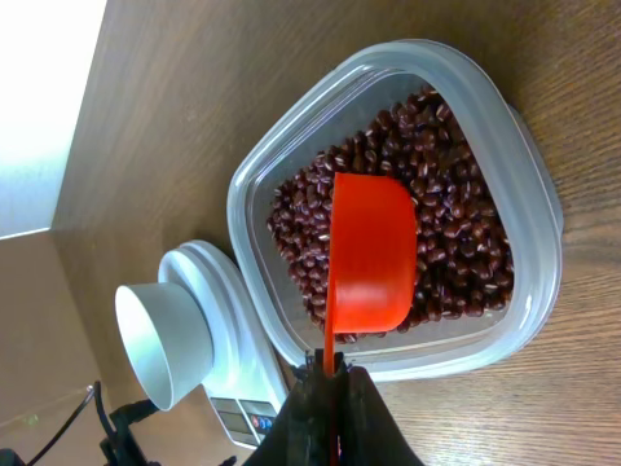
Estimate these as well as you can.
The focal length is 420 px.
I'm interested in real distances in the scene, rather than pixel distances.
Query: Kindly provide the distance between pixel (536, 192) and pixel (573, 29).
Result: 8.6 cm
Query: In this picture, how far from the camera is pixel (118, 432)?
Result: 43.6 cm
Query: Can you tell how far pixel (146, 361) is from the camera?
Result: 44.2 cm
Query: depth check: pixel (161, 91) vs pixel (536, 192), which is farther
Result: Pixel (161, 91)
